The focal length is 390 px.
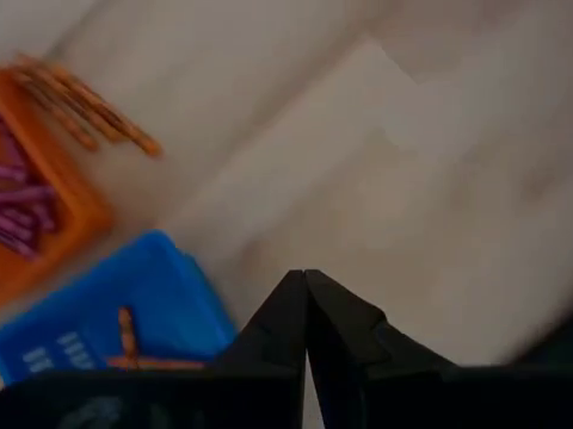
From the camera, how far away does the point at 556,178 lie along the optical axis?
9.11 inches

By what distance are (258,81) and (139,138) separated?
0.08 meters

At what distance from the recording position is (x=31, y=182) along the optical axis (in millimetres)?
241

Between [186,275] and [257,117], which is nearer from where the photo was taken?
[186,275]

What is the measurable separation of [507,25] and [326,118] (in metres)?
0.12

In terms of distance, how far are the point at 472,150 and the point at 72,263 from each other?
0.26m

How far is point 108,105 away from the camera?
0.24 m

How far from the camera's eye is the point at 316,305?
0.268ft

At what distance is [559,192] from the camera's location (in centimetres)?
23.1

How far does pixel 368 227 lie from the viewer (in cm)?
23.8

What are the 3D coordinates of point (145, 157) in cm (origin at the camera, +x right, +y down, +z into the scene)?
(-9.1, -3.7, 24.6)

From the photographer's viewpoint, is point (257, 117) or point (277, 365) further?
point (257, 117)

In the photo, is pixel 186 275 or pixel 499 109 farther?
pixel 499 109

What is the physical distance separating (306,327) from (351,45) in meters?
0.21

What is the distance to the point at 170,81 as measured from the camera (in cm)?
24.6

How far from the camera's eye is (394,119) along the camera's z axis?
0.24m

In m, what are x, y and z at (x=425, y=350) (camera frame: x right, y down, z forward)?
(0.022, 0.022, 0.062)

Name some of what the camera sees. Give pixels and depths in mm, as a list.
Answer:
- blue basket (116,328): 242 mm
